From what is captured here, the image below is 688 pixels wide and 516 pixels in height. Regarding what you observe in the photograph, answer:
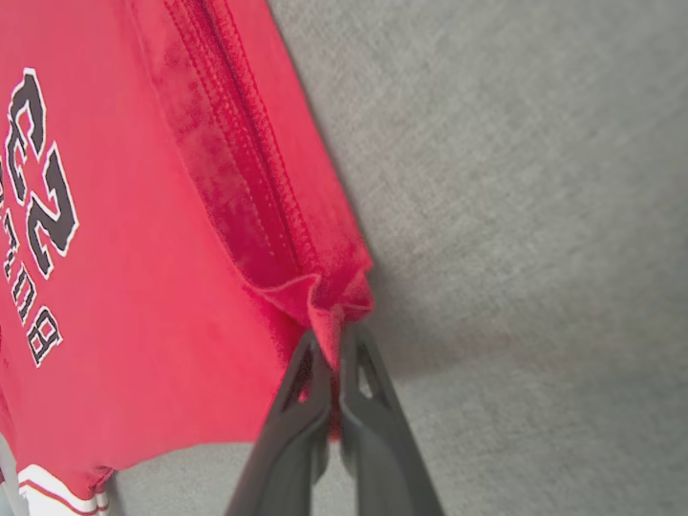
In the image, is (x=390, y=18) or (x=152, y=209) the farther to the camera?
(x=152, y=209)

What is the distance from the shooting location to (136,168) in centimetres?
16.0

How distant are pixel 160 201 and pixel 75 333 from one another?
0.349 feet

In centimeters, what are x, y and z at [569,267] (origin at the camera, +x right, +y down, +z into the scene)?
(3.8, 0.2, 8.1)

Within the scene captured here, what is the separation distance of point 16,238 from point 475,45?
265 millimetres

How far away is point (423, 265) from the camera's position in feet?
0.323

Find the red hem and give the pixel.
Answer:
(253, 203)

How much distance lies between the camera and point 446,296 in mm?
96

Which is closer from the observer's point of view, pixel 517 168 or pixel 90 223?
pixel 517 168

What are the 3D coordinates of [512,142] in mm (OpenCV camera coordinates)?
(29, -20, 85)

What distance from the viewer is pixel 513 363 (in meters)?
0.090

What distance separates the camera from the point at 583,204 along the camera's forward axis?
79 millimetres

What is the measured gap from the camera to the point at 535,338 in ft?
0.283

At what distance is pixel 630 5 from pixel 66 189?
0.204m

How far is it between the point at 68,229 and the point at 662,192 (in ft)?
0.702

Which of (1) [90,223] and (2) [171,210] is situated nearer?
(2) [171,210]

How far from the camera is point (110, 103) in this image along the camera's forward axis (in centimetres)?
16.7

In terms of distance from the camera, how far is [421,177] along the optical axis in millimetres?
96
